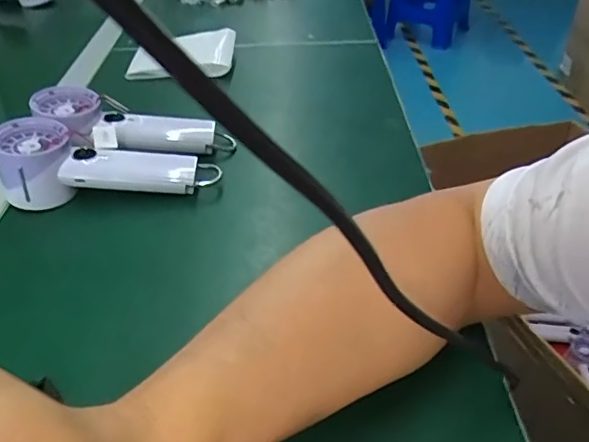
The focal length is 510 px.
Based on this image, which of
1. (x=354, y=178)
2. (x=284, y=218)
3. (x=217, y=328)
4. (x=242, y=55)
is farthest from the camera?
(x=242, y=55)

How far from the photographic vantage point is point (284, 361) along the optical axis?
21.0 centimetres

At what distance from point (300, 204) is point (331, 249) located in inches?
8.43

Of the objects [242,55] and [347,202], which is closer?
[347,202]

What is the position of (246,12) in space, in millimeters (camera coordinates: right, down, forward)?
(-86, -376, 922)

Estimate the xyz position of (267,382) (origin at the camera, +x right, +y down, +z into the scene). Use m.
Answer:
(-0.011, 0.065, 0.203)

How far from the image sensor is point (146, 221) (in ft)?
1.592

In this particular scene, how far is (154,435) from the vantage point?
0.162m

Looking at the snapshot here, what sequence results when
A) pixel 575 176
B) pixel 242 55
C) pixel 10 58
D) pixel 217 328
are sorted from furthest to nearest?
pixel 10 58
pixel 242 55
pixel 575 176
pixel 217 328

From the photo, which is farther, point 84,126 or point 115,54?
point 115,54

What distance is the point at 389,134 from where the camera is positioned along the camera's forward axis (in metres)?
0.572

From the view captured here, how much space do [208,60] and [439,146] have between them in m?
0.632

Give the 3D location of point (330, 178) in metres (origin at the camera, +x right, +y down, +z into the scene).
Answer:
(0.046, -0.054, 0.647)

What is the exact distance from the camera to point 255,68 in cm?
67.9

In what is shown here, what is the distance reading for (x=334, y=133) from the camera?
1.982ft

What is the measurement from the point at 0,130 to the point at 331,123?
34.2 cm

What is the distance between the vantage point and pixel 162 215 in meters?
0.484

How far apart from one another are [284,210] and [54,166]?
0.677ft

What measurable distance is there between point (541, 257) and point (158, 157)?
0.341 metres

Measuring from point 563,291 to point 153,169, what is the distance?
352 millimetres

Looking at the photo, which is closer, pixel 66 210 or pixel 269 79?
pixel 66 210

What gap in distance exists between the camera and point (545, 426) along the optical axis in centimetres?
66.8

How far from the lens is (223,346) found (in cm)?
19.9
